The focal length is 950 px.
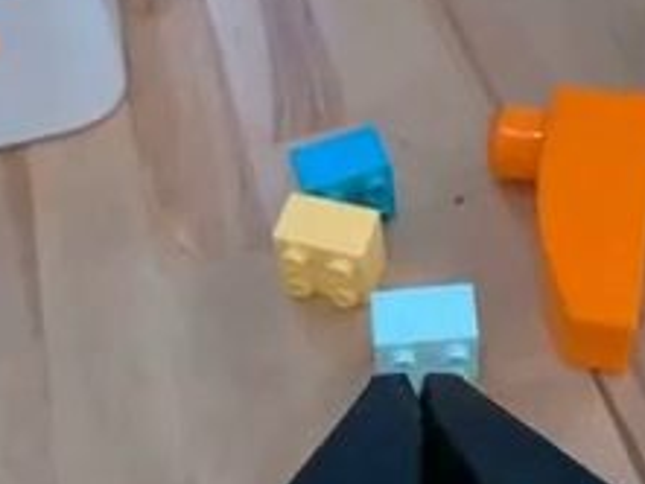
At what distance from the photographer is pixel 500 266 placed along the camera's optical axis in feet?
1.090

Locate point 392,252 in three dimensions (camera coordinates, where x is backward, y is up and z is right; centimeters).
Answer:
(-34.1, -0.4, 2.5)

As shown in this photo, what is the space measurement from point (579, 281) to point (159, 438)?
14.3cm

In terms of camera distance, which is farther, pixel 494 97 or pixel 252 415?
pixel 494 97

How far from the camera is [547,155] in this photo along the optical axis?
31.8 centimetres

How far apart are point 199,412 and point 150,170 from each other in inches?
4.29

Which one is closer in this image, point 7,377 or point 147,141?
point 7,377

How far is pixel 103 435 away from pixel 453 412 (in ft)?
0.786

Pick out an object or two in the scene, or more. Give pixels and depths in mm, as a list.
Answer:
- yellow block (331, 249): 308 mm
- orange block (593, 211): 303 mm
- light blue block (430, 330): 285 mm

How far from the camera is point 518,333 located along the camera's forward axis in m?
0.316

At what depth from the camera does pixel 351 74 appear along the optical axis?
15.54 inches

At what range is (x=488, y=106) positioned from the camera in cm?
37.5

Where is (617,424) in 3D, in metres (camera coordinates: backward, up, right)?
(-0.294, -0.057, 0.092)

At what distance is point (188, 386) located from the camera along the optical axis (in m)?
0.320

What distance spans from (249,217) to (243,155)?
0.030 m

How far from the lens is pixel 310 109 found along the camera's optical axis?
387 millimetres

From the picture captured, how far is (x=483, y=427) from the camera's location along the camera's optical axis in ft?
0.294

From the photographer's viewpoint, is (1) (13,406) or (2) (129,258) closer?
(1) (13,406)
